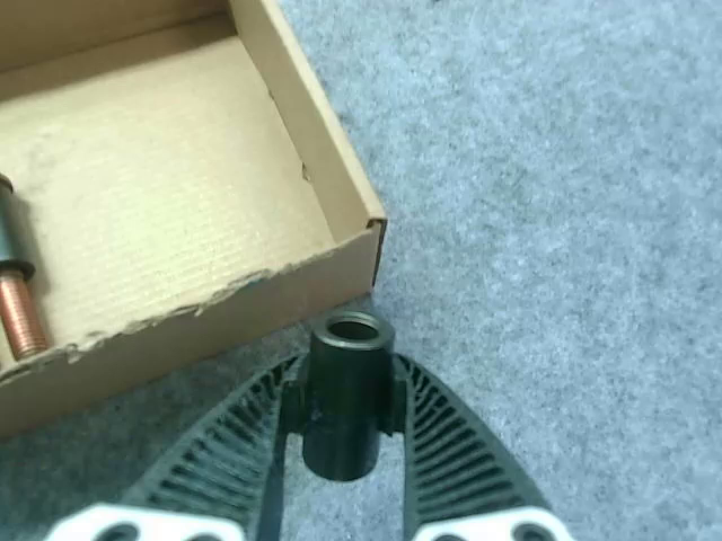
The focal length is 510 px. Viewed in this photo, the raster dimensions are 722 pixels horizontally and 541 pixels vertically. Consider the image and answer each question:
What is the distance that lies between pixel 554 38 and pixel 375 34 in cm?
8.4

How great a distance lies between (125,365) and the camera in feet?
0.46

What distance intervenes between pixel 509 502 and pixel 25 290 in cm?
16.3

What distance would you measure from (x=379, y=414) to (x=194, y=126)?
145mm

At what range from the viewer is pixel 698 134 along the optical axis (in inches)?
8.68

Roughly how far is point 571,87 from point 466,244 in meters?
0.10

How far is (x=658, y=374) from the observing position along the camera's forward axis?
177 mm

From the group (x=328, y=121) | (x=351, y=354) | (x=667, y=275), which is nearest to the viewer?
(x=351, y=354)

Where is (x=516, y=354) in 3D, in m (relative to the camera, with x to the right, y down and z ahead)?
(0.049, 0.029, 0.177)

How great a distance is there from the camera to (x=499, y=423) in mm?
167

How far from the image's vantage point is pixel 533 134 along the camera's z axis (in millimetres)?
215

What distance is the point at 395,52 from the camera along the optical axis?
0.23 m

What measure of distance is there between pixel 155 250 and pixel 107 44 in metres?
0.10

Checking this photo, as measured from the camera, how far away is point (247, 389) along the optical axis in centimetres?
10.6

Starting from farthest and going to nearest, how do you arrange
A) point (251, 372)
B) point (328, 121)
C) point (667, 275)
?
point (667, 275) > point (251, 372) > point (328, 121)

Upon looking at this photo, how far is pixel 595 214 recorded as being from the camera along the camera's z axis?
0.660 ft

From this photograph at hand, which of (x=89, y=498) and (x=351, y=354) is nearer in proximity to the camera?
(x=351, y=354)

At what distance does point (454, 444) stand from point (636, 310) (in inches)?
4.87

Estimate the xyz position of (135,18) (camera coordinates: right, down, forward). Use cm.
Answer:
(-10.0, -10.6, 21.5)

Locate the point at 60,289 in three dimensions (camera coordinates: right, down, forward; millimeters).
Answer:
(-107, 6, 174)

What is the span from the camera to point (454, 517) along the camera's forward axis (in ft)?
0.26

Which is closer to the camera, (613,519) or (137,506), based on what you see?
(137,506)

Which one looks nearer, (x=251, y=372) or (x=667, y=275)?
(x=251, y=372)
